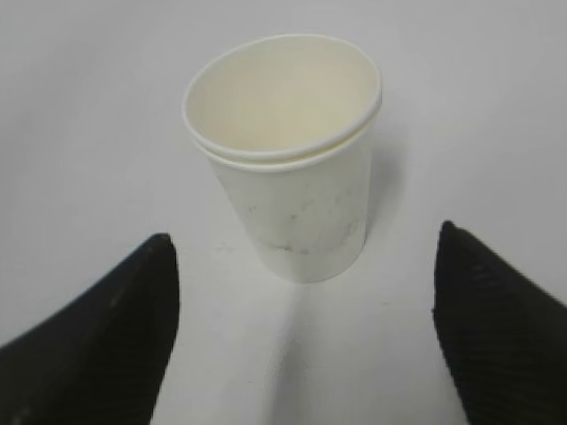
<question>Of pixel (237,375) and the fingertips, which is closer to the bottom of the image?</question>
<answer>pixel (237,375)</answer>
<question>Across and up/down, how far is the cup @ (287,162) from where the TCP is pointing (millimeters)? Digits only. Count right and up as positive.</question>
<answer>(-5, 3)</answer>
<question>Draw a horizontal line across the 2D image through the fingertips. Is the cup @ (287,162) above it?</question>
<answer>yes</answer>
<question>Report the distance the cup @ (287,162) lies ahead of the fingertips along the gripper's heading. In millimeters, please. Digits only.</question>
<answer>48</answer>
